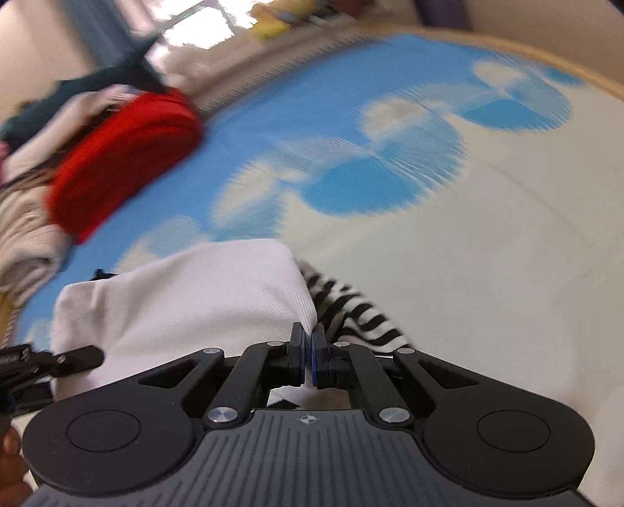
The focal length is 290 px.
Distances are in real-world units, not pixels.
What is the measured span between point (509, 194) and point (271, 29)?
1.231 m

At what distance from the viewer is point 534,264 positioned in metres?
0.210

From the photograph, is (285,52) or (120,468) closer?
(120,468)

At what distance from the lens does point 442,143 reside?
366 mm

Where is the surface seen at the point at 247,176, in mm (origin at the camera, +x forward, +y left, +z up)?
(533, 116, 161)

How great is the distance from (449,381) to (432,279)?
19.5 centimetres

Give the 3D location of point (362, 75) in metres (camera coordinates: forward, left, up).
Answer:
(0.655, -0.145, 0.492)

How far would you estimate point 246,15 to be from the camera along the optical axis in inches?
40.86

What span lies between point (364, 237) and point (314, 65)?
0.920 metres

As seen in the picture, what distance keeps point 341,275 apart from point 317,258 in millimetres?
42

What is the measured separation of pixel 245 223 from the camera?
0.435 metres

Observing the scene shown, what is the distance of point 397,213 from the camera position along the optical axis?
1.047 ft

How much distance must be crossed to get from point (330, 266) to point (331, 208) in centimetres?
9.4

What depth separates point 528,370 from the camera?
0.539 ft

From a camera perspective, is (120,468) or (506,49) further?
(506,49)

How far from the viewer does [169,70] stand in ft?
3.288

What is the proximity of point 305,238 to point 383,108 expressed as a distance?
1.088 feet

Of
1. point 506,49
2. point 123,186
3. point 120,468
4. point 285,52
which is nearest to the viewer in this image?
point 120,468

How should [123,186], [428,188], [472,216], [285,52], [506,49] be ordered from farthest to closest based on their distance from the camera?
[285,52]
[123,186]
[506,49]
[428,188]
[472,216]

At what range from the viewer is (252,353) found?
9.1 centimetres

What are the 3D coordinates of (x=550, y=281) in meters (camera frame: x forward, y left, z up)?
(0.193, -0.215, -0.019)

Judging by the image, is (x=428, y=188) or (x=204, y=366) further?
(x=428, y=188)

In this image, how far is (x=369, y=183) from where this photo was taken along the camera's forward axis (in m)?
0.372
